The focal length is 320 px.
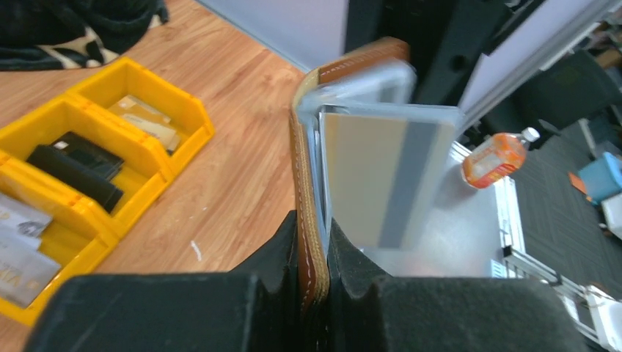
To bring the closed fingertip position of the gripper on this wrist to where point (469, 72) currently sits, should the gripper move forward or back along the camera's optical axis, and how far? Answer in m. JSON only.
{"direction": "forward", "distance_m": 0.023}

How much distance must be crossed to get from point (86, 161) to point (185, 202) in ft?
0.485

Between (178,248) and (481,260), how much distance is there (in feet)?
2.199

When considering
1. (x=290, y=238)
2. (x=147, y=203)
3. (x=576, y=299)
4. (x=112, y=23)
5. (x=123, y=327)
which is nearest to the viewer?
(x=123, y=327)

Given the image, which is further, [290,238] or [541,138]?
[541,138]

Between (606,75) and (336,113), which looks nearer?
(336,113)

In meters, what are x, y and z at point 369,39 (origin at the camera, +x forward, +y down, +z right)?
(0.173, -0.076, 0.029)

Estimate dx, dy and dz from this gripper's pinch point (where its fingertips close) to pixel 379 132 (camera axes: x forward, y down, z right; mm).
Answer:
(-23, -37, 26)

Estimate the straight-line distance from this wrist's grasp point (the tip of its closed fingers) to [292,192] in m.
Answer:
0.466

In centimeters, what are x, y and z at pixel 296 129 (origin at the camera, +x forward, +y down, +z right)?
(10.8, -1.7, -0.7)

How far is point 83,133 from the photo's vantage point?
464 mm

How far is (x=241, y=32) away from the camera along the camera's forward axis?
0.814m

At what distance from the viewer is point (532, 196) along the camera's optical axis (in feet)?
9.463

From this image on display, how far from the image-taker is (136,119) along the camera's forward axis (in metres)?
0.531

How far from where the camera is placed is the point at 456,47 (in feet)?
0.523

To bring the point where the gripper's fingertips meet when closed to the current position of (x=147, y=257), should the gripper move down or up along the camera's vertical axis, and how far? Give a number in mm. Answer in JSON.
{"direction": "down", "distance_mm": 92}

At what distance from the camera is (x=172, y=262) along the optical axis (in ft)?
1.489

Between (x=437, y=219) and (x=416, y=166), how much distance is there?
0.680 meters

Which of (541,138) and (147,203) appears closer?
(147,203)

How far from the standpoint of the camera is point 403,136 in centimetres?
12.8

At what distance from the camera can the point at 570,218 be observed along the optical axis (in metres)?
2.985

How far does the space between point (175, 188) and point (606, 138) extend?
5315mm

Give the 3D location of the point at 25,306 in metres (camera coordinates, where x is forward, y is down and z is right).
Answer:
(0.354, 0.144, -0.329)

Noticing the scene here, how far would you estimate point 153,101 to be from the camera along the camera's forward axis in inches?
21.66

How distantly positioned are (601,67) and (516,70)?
6.762 ft

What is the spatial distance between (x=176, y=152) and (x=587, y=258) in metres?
3.480

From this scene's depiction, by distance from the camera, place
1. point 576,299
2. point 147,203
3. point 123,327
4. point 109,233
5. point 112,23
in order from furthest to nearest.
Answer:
1. point 576,299
2. point 112,23
3. point 147,203
4. point 109,233
5. point 123,327
